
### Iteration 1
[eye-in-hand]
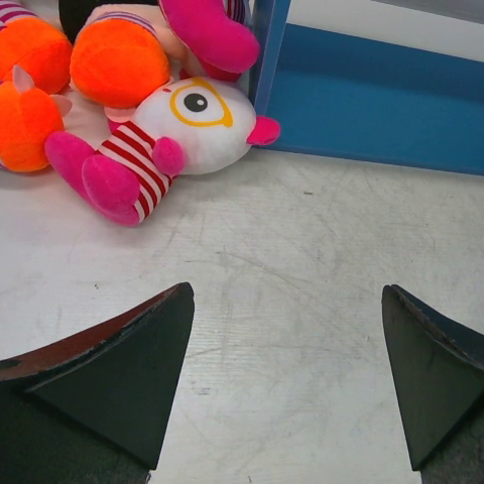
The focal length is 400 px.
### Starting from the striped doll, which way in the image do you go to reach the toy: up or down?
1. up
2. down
2.

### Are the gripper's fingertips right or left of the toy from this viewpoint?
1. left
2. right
2.

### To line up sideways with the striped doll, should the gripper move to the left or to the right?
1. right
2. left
2.

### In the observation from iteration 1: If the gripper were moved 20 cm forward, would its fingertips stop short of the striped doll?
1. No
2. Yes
2.


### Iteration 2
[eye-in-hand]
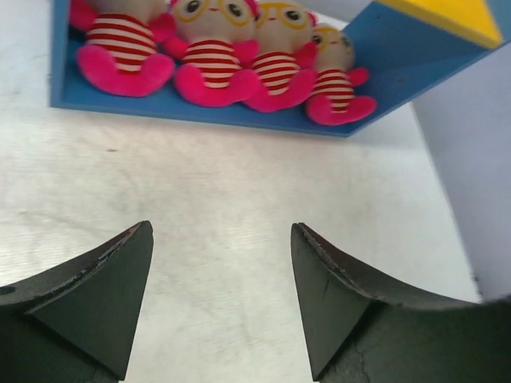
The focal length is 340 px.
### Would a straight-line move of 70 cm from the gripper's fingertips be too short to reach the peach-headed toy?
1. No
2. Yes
1.

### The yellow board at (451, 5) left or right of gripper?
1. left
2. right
2.

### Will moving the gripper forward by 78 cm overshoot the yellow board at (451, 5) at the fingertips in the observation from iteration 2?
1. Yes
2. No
1.

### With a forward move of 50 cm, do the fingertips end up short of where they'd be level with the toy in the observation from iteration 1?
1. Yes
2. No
2.

